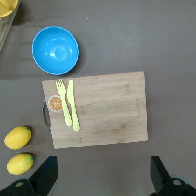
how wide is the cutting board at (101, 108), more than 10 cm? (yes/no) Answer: Yes
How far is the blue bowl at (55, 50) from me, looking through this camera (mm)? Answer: Around 490 mm.
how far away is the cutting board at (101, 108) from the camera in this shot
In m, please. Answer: The cutting board at (101, 108) sits about 0.527 m away.
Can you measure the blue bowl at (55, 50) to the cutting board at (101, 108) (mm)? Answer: 234 mm or so.
